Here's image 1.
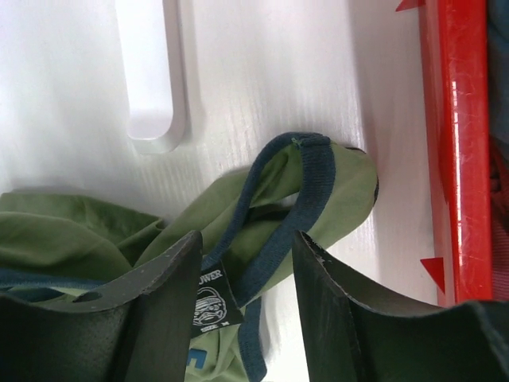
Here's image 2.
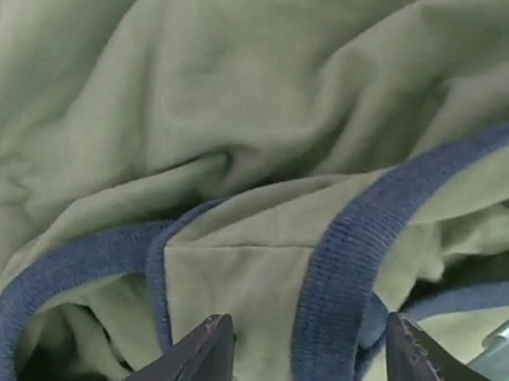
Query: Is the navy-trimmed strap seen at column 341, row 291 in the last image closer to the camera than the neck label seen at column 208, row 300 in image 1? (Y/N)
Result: Y
